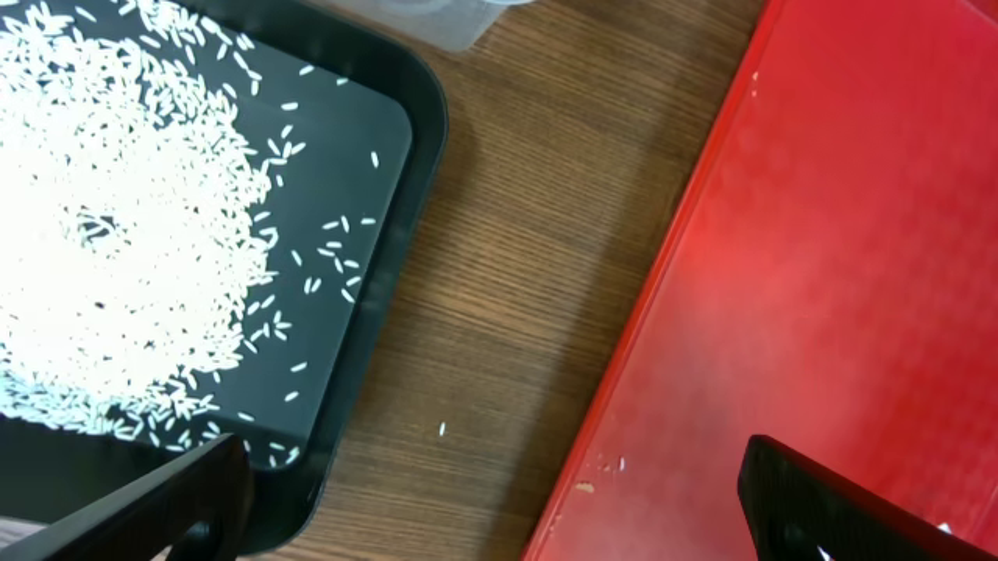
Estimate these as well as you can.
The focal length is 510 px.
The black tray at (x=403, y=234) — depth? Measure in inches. ~7.9in
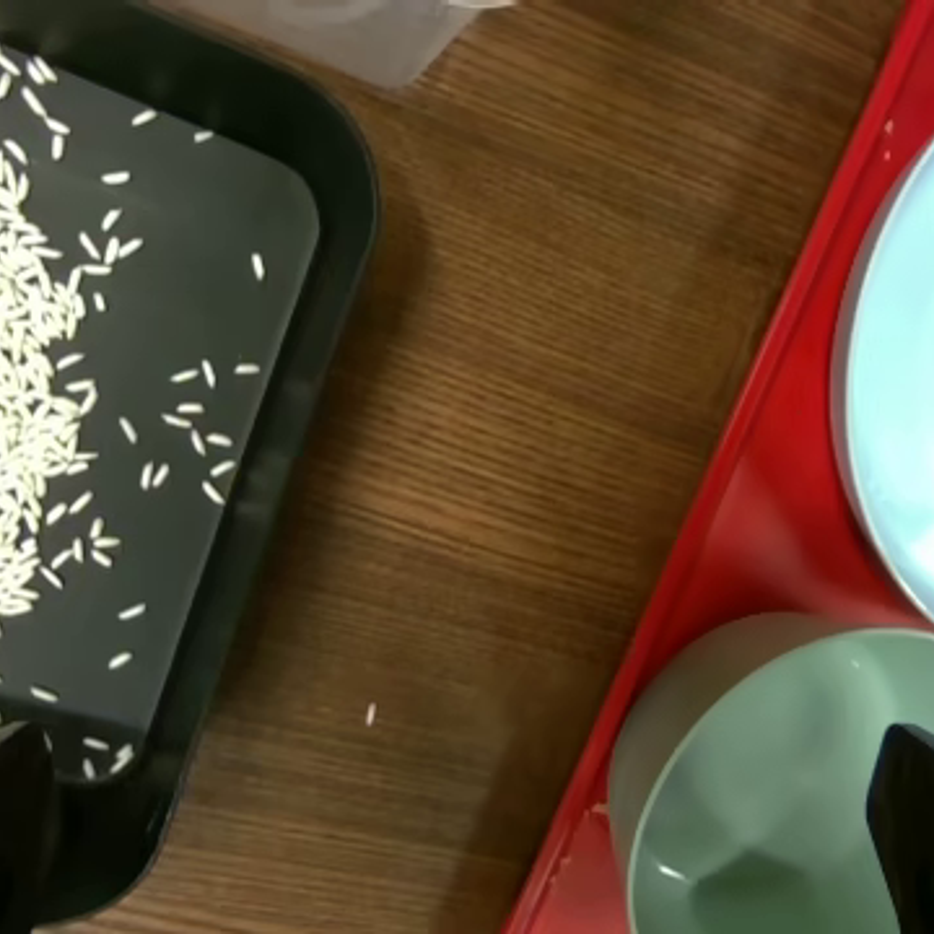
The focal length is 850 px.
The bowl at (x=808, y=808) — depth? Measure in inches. ~10.2in
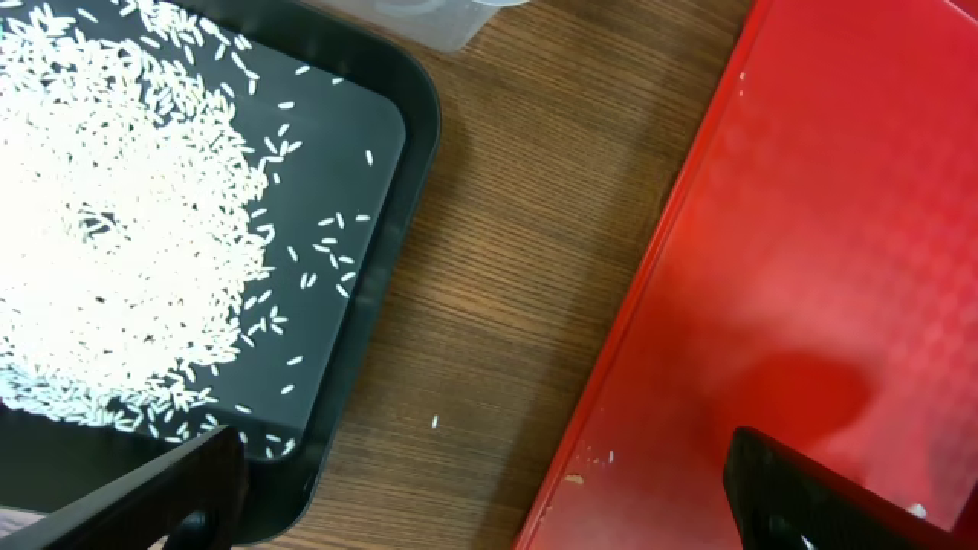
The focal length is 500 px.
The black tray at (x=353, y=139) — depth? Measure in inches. ~7.7in
